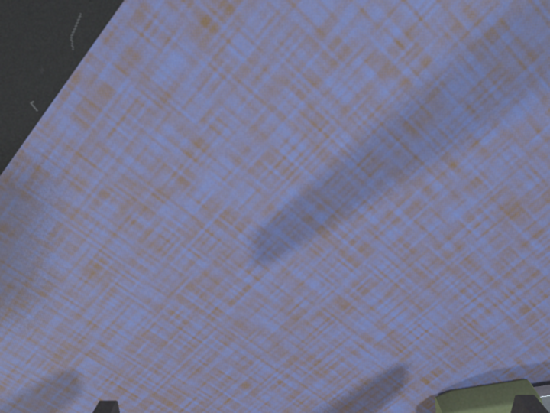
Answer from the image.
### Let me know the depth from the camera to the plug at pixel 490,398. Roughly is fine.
About 16 cm

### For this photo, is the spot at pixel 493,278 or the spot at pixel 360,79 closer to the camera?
The spot at pixel 360,79

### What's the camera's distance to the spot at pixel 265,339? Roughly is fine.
About 15 cm

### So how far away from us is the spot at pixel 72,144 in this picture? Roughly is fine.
About 12 cm

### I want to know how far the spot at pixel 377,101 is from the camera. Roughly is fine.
About 12 cm

